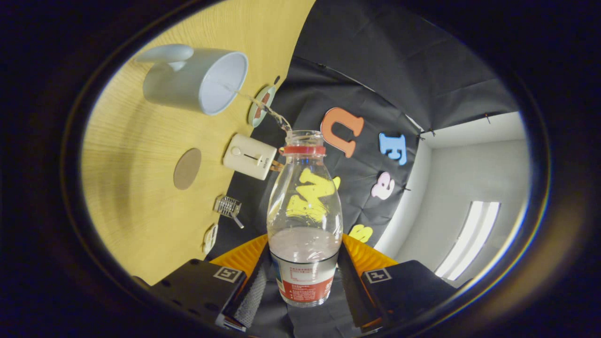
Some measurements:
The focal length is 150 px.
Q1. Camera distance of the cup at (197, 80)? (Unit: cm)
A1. About 6.3cm

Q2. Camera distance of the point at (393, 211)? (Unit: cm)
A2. About 126.1cm

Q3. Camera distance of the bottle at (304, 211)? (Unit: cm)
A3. About 9.7cm

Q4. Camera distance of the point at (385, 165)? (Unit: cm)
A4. About 112.8cm

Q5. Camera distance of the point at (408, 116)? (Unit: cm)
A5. About 105.6cm

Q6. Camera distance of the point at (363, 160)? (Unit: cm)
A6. About 104.0cm

